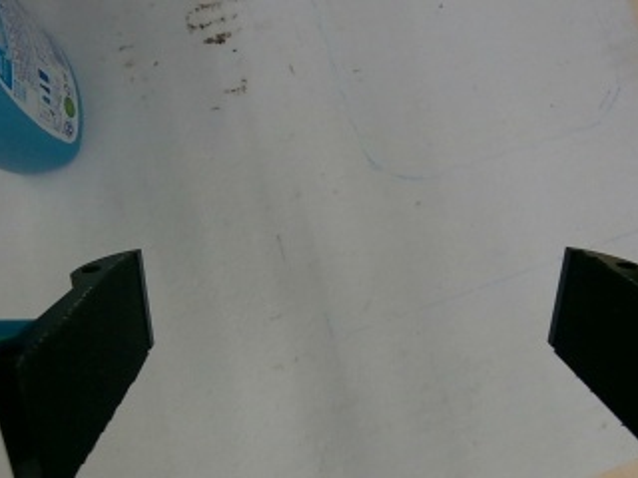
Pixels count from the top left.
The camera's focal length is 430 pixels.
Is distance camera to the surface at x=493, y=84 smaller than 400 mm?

Yes.

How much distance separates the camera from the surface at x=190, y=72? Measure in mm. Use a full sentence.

The camera is separated from the surface at x=190, y=72 by 253 mm.

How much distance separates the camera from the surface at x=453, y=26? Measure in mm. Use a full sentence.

The surface at x=453, y=26 appears at a camera distance of 275 mm.

